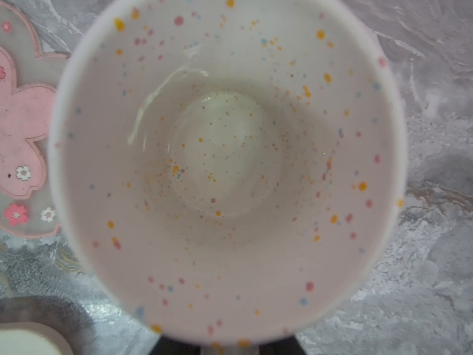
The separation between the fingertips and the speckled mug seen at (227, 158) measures 6.8 centimetres.
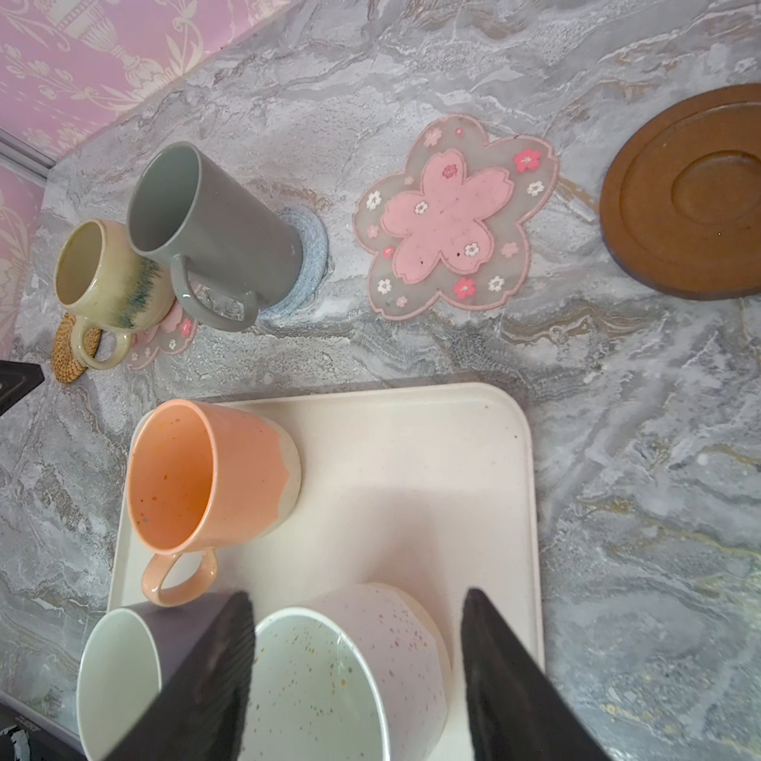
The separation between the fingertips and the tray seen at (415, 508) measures 19.4 centimetres.
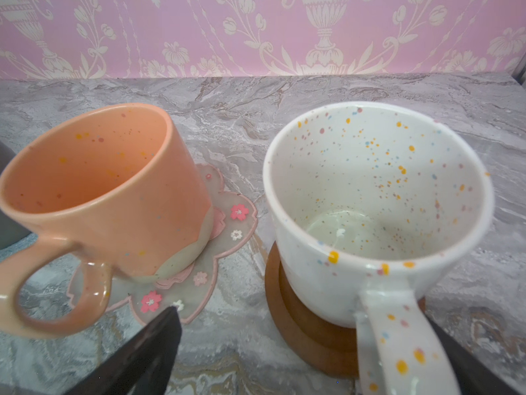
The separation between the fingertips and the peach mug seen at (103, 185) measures 17.1 centimetres.
